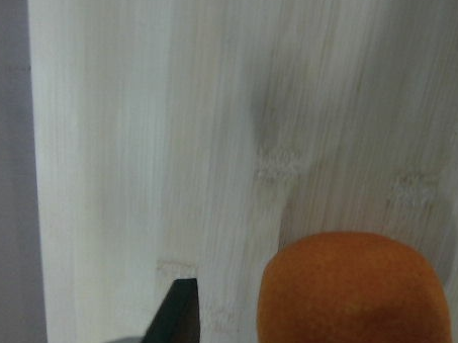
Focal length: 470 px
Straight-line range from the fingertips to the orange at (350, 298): 14 millimetres.
